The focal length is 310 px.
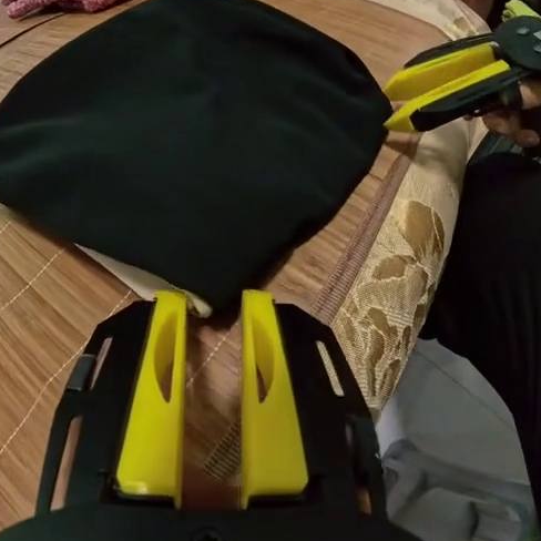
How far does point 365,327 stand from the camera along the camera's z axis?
0.205 metres

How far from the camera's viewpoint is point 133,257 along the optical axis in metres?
0.169

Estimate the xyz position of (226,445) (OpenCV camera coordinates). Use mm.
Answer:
(-21, 96, 155)

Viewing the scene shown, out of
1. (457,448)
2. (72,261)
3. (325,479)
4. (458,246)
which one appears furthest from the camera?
(457,448)

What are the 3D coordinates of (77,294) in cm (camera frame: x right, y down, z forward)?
(-13.0, 1.4, 18.4)

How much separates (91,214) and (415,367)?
889 mm

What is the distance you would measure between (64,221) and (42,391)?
0.112 m

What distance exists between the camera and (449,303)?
364 millimetres

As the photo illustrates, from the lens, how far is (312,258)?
21.8 cm

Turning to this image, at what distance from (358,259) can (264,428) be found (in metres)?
0.173

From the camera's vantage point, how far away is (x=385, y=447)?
0.715m

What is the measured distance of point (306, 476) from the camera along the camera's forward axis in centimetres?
6.2

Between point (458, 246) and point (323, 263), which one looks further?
point (458, 246)

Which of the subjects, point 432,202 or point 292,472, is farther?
point 432,202

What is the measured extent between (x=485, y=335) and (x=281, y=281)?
272 millimetres

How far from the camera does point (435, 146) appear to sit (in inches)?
12.33

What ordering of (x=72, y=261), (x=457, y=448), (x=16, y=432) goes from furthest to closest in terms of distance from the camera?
1. (x=457, y=448)
2. (x=72, y=261)
3. (x=16, y=432)

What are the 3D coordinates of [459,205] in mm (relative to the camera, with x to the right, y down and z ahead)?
(226, -79, 340)

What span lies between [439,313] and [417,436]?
22.05 inches

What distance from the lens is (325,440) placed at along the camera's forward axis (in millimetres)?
71

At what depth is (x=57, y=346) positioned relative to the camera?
164 mm

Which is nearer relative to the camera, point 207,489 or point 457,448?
point 207,489

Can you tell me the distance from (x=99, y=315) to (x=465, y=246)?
1.204 feet
